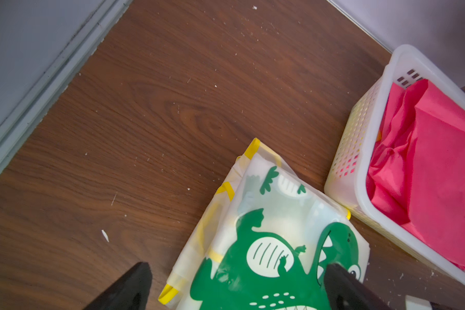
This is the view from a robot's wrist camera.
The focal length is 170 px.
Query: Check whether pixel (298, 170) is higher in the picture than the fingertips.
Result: yes
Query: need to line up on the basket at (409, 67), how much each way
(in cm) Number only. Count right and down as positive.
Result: (26.9, -9.7)
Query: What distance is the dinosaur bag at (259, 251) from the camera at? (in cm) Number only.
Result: 16.7
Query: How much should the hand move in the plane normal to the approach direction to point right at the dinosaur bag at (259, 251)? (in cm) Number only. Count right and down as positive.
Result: (2.0, 5.4)
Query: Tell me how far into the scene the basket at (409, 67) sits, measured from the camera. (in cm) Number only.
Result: 27.4
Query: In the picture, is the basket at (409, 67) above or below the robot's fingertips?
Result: above
